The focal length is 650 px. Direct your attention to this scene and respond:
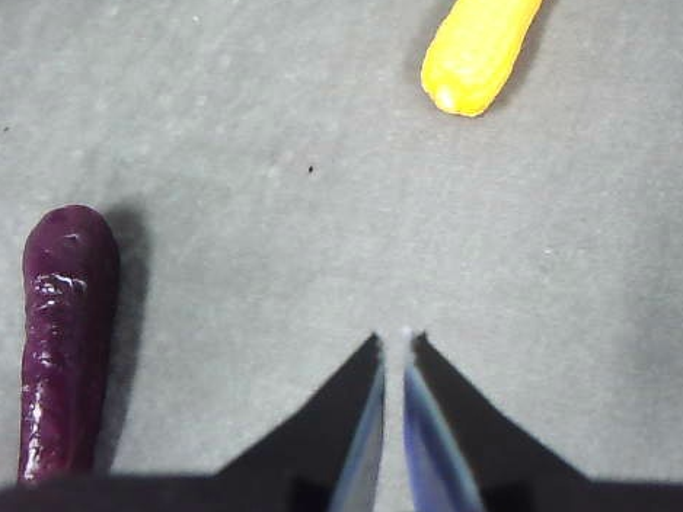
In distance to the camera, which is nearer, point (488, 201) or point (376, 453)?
point (376, 453)

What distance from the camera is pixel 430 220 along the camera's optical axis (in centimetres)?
33.9

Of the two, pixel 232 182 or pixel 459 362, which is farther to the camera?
pixel 232 182

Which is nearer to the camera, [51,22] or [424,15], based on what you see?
[424,15]

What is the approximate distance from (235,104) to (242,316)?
0.441 feet

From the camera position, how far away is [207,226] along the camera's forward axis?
37.4 centimetres

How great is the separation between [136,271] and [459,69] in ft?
0.677

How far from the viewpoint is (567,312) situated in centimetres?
30.3

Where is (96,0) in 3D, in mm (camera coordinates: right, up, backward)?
(-168, 177, -465)

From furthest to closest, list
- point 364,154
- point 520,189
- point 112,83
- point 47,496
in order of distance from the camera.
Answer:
point 112,83
point 364,154
point 520,189
point 47,496

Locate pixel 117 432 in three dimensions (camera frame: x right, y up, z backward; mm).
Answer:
(-110, -87, -344)

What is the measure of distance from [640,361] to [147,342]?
0.802 feet

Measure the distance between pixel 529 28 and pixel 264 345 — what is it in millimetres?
230

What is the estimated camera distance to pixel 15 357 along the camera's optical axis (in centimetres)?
37.6

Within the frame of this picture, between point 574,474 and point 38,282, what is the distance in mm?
310

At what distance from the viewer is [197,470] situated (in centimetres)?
32.6

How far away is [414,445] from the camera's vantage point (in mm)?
112

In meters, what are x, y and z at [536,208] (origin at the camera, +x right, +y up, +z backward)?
(0.099, 0.024, -0.325)

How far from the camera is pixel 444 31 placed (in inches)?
13.06

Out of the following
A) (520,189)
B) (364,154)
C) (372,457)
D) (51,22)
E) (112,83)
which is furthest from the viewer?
(51,22)

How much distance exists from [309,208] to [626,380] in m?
0.182

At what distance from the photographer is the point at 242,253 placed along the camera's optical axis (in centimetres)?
36.2

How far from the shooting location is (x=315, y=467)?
3.22 inches
